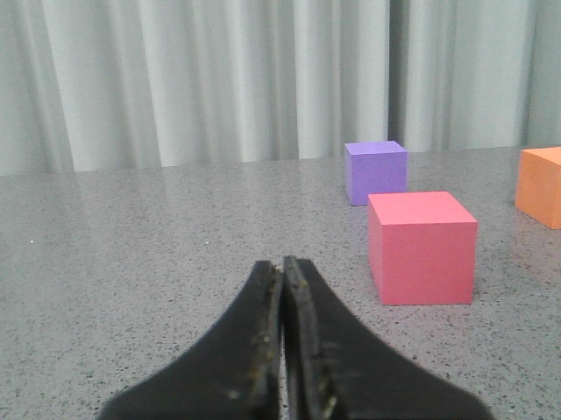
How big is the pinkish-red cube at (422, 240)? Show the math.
Actual size ≈ 8.2 cm
Edge pixels: (422, 192), (422, 304)
Size in pixels = 304 − 192 = 112 px
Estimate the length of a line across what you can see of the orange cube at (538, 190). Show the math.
Actual size ≈ 6.9 cm
Edge pixels: (538, 149), (538, 220)
Size in pixels = 220 − 149 = 71 px
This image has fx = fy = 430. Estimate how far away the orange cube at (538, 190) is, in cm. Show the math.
Distance from the camera = focal length × actual size ÷ size in pixels = 430 × 6.9 ÷ 71 = 41.8 cm
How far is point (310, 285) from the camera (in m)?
0.10
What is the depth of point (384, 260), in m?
0.29
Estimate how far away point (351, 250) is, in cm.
37.8
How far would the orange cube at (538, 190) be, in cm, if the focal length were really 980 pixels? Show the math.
Distance from the camera = focal length × actual size ÷ size in pixels = 980 × 6.9 ÷ 71 = 95.2 cm
